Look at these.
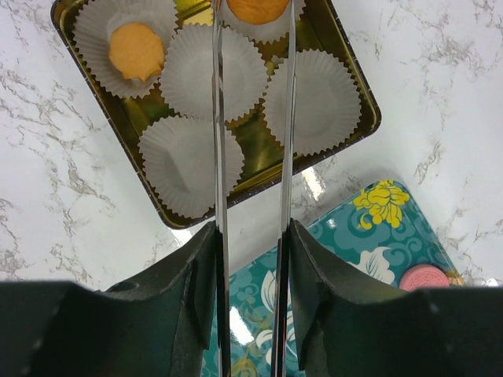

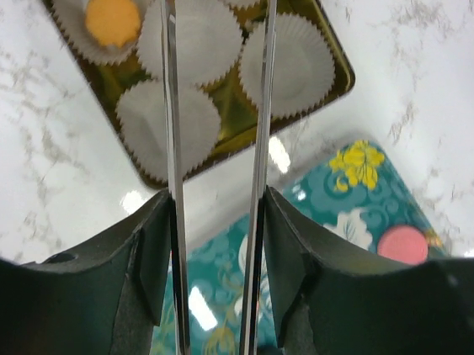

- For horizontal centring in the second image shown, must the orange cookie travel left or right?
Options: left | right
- right
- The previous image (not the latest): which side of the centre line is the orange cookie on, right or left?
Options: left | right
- left
